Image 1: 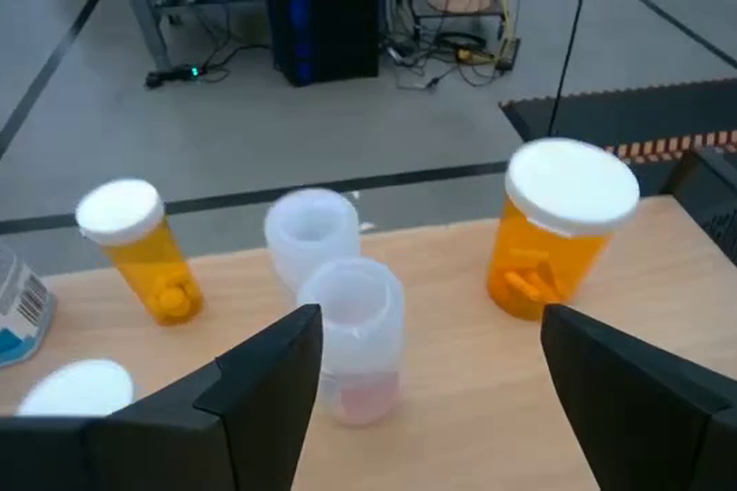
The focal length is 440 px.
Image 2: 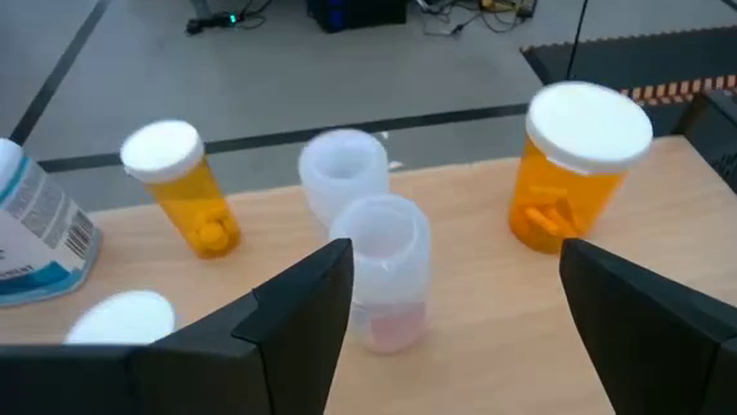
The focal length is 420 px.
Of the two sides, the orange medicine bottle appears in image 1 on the right.
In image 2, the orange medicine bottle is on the right.
